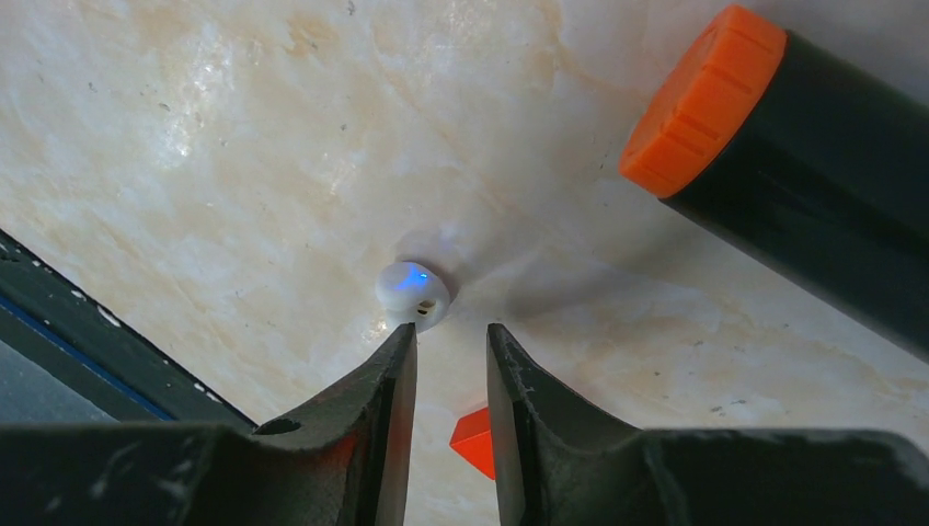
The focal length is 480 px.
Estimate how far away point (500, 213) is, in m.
0.131
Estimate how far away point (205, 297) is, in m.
0.206
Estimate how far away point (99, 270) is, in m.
0.223
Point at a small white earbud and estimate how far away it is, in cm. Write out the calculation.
Pixel: (411, 290)
Opposite edges: (396, 263), (428, 328)
Size in the image = sqrt((428 - 396)^2 + (328 - 263)^2) = 72 px
True size ≈ 2.4 cm
Distance from the camera = focal length * true size / size in the image = 480 * 2.4 / 72 = 16.0 cm
